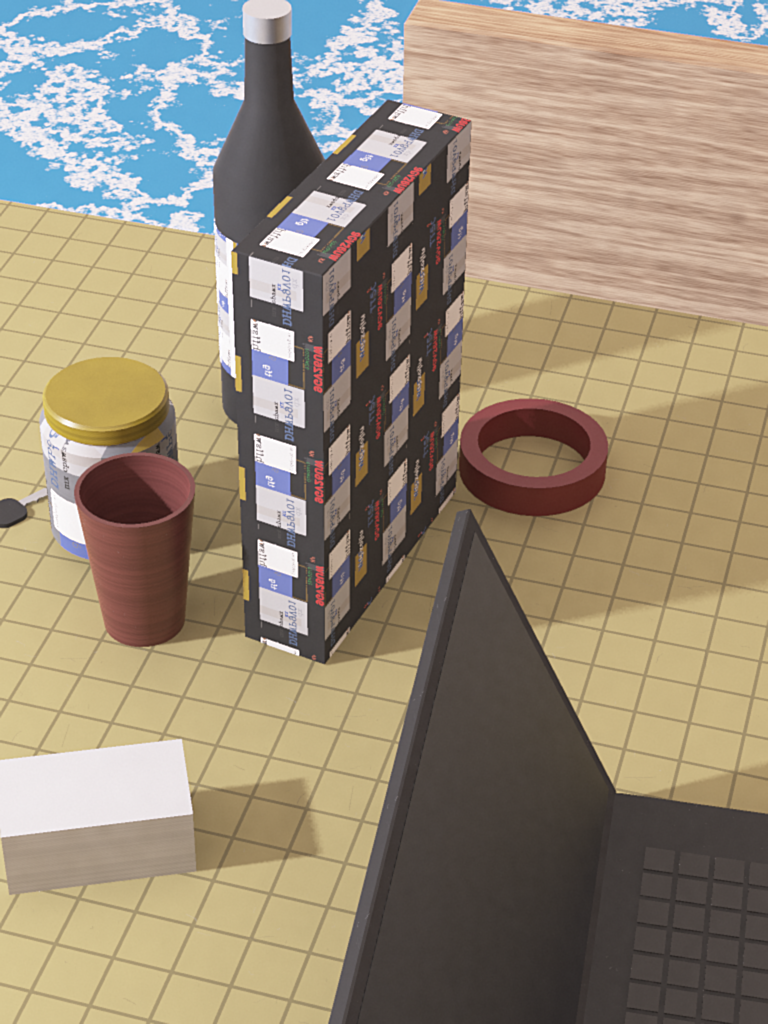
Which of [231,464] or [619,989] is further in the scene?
[231,464]

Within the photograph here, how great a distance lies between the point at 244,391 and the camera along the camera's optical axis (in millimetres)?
1216

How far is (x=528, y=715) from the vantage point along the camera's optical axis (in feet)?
3.690

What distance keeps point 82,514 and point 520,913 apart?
0.378 m

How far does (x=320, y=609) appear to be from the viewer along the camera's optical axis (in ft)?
4.238

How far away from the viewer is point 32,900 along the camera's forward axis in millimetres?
1172

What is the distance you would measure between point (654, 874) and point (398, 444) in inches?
12.29

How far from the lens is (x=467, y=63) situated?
256.9 centimetres

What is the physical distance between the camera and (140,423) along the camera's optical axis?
1.328m

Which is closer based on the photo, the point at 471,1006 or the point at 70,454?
the point at 471,1006

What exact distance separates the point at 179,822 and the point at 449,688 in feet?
0.677

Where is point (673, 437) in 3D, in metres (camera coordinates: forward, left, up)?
(1.502, -0.201, 0.052)

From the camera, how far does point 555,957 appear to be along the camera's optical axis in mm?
1083

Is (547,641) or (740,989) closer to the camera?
(740,989)

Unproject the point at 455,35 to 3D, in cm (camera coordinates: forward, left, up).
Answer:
(255.1, -8.4, 56.0)

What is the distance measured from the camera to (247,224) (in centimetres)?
139.6

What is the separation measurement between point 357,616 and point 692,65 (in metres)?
1.333
